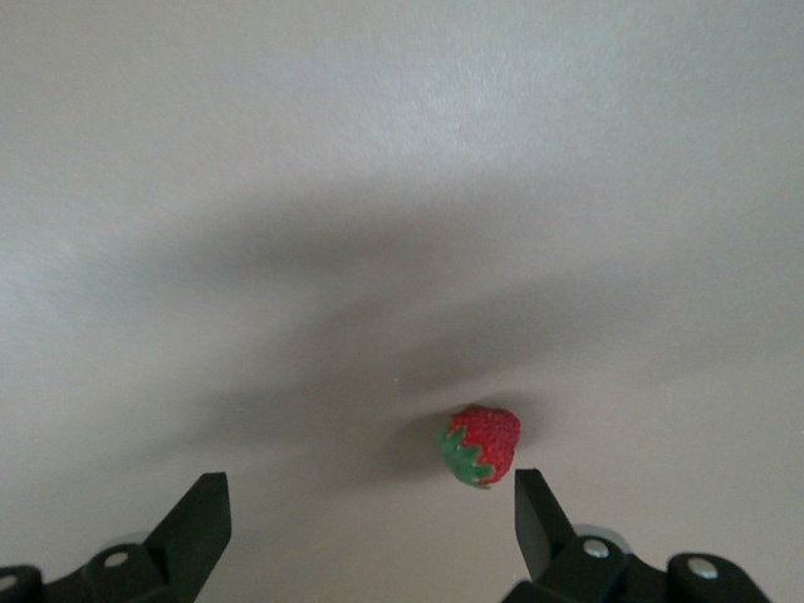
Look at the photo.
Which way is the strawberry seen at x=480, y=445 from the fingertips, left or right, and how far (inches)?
My estimate is 1.6 inches to the right.

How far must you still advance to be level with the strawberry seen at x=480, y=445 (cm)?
Still 3.2 centimeters.

